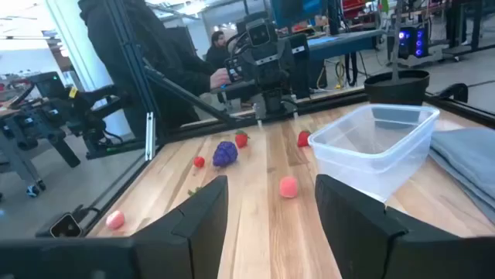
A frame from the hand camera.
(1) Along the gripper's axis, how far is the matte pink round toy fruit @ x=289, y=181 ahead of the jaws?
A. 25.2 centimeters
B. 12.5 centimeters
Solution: A
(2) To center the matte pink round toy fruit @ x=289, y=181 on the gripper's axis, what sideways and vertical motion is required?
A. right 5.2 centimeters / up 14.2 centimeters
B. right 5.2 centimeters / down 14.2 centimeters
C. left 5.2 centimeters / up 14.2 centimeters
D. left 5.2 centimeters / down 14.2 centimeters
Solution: B
